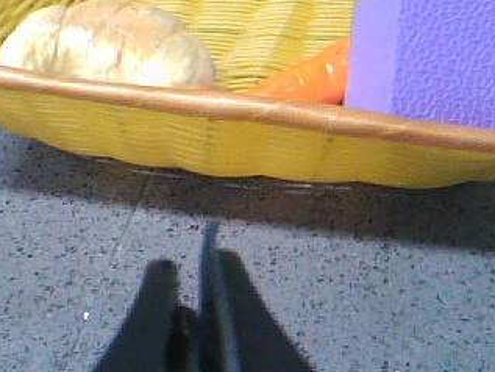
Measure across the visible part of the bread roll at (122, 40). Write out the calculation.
Physical size ≈ 8.7 cm
Edges: (15, 29), (206, 50)
Apparent size = sqrt((206 - 15)^2 + (50 - 29)^2) = 192 px
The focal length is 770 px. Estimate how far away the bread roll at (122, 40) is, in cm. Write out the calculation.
Distance from the camera = focal length * physical size / apparent size = 770 * 8.7 / 192 = 34.9 cm
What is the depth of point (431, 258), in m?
0.31
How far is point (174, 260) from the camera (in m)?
0.32
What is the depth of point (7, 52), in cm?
34.5
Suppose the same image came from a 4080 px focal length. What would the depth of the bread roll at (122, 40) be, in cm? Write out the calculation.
Distance from the camera = focal length * physical size / apparent size = 4080 * 8.7 / 192 = 184.9 cm
